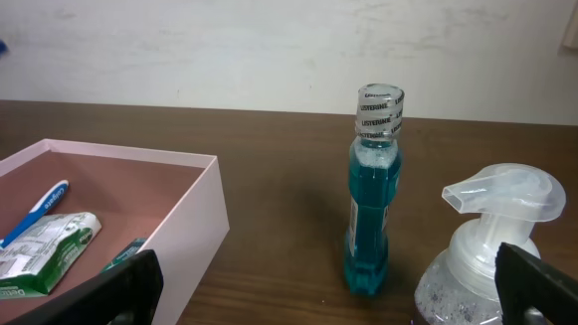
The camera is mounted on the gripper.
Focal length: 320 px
A robot ignoring depth compares the image sizes of the blue toothbrush at (52, 198) and the blue mouthwash bottle at (374, 151). Would it underestimate or overestimate the true size of the blue toothbrush at (52, 198) relative to the blue mouthwash bottle at (374, 151)?
Answer:
underestimate
If a robot asked for the item further right, in the camera's view, chose wrongly, which did it take, the blue toothbrush at (52, 198) or the small bottle at (511, 193)?
Answer:
the blue toothbrush
A hand reaching in from which edge of the photo is less likely to knock the blue toothbrush at (52, 198), left or right?
Answer:
right
Does hugging the right side of the frame give less or more clearance from the small bottle at (511, 193) than hugging the left side?
Answer:
less
Suppose both were swapped for identical balls at the same spots. Which ball would appear larger, the small bottle at (511, 193) or the blue mouthwash bottle at (374, 151)?
Answer:
the small bottle
